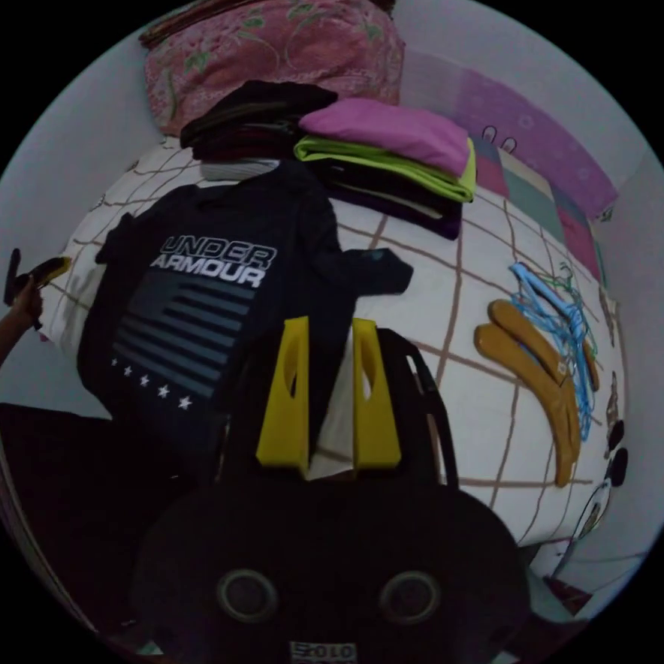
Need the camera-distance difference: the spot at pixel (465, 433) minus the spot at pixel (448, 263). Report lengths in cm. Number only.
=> -14.8
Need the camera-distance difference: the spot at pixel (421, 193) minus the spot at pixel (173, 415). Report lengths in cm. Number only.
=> 9.9
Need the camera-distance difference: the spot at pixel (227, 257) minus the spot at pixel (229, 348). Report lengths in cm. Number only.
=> 6.6
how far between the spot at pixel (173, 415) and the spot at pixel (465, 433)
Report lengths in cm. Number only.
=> 62.2
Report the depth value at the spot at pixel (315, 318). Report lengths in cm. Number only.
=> 42.4
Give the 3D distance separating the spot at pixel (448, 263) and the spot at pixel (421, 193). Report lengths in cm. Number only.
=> 19.8
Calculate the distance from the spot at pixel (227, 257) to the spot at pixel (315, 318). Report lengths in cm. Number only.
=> 27.8
